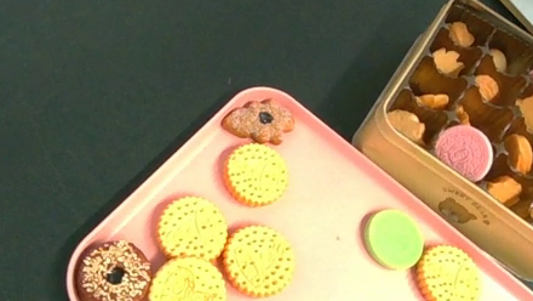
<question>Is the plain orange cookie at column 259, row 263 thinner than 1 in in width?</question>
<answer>no</answer>
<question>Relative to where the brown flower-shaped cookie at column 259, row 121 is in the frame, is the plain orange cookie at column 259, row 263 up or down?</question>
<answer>down</answer>
